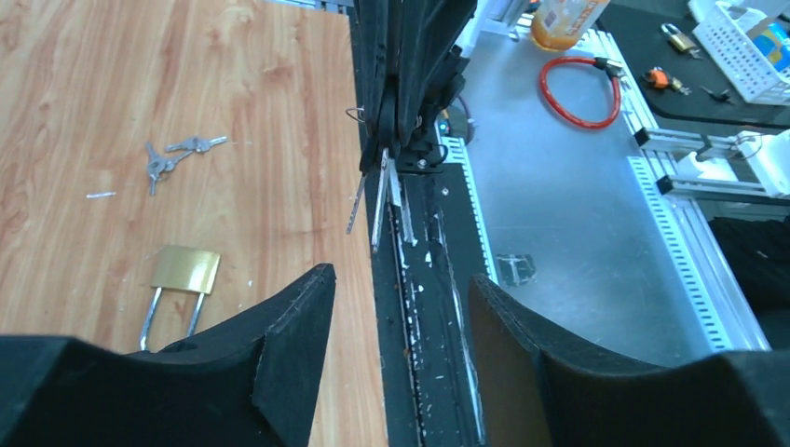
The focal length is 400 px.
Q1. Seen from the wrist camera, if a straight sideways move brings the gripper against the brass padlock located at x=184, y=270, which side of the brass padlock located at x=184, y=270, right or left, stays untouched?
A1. left

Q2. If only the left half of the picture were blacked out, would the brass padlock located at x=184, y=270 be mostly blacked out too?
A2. yes

